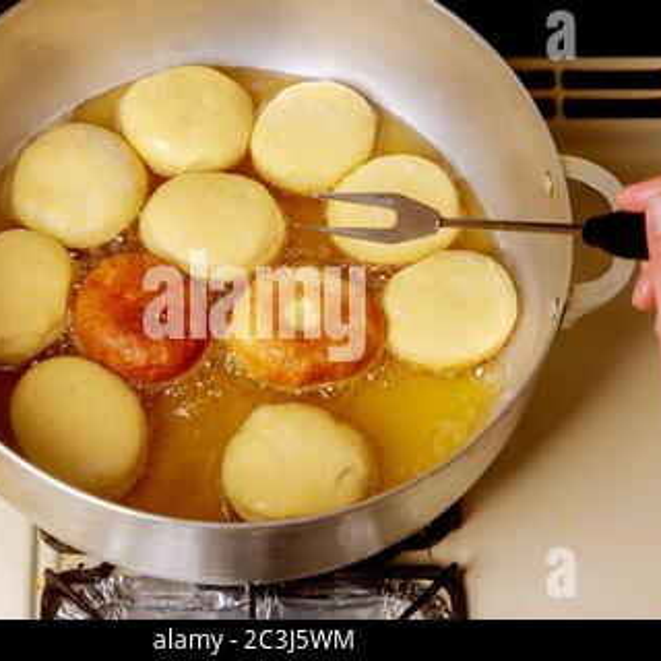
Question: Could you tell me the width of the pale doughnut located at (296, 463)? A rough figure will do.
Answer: about 8cm

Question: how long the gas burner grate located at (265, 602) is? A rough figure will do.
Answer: about 23cm

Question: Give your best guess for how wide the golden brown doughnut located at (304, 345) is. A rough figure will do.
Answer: about 9cm

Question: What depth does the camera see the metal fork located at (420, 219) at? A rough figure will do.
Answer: about 102cm

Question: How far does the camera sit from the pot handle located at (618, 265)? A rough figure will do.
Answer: about 95cm

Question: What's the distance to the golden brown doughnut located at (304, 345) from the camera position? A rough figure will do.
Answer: about 102cm

